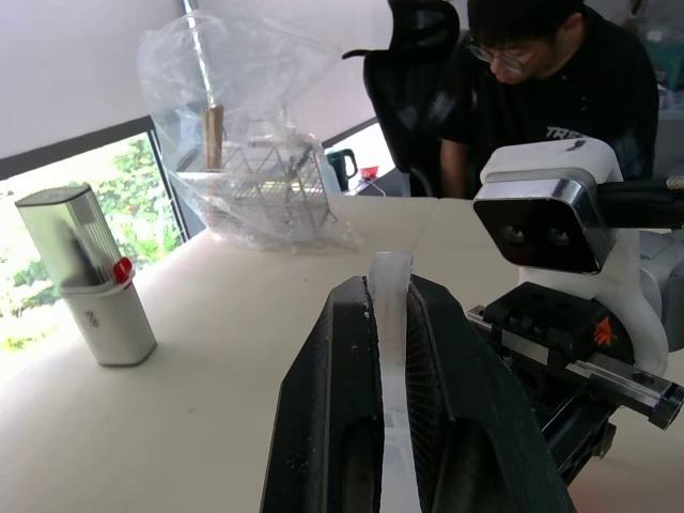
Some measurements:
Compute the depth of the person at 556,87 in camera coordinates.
Roughly 87.6 cm.
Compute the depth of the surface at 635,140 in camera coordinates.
Roughly 86.9 cm.
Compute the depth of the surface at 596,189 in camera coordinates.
Roughly 13.8 cm.
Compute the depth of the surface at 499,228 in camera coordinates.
Roughly 16.5 cm.
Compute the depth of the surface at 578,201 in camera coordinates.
Roughly 13.5 cm.
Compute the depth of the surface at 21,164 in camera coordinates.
Roughly 68.6 cm.
